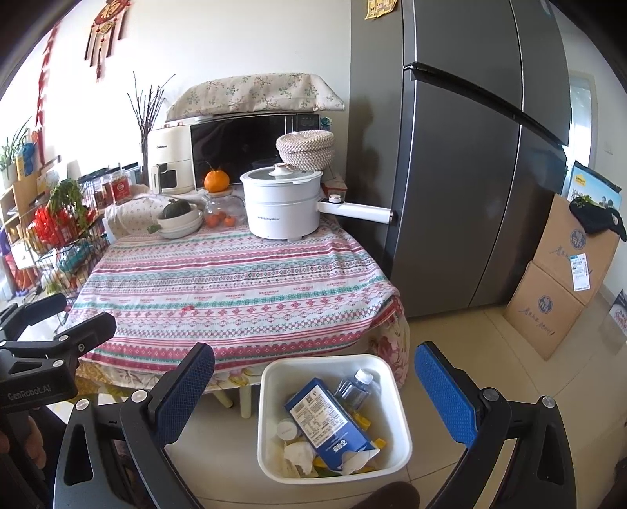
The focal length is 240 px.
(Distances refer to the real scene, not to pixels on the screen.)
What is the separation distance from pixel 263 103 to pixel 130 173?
0.73 metres

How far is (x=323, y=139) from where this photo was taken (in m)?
0.57

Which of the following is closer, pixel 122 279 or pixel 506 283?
pixel 122 279

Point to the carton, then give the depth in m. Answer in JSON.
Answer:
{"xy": [329, 423], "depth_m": 0.338}

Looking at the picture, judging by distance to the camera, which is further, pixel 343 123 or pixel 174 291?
pixel 343 123

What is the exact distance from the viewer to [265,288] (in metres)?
0.49

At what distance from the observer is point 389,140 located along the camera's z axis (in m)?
0.57

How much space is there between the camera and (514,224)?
63.0cm

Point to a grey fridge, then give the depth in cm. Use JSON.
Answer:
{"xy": [470, 175], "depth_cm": 51.6}

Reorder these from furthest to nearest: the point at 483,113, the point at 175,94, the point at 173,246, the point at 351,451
the point at 175,94, the point at 173,246, the point at 483,113, the point at 351,451

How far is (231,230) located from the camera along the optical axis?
0.72 metres

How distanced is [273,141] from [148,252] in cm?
53.2

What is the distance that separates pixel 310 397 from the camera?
0.39 metres

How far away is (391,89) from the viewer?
0.49 meters

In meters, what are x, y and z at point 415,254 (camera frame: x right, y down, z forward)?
(0.285, -0.059, 0.637)

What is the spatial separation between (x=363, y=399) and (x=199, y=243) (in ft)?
1.97

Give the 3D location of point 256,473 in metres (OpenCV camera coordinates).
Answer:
(-0.134, 0.459, 0.408)

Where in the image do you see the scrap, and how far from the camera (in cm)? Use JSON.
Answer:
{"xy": [187, 308], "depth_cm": 43.0}

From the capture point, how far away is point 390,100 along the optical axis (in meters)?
0.52

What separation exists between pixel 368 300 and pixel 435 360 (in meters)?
0.35

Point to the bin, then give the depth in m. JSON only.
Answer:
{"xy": [270, 396], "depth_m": 0.365}

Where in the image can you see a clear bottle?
(354, 388)
